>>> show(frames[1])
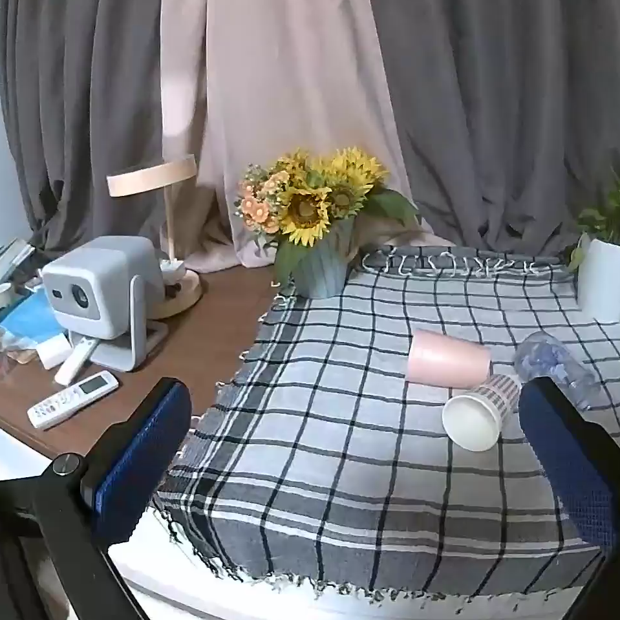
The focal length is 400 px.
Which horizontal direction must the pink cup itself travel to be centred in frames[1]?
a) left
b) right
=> a
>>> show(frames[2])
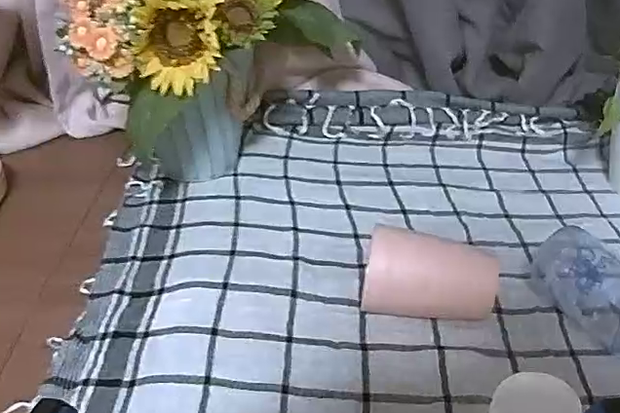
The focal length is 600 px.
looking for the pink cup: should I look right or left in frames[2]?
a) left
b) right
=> b
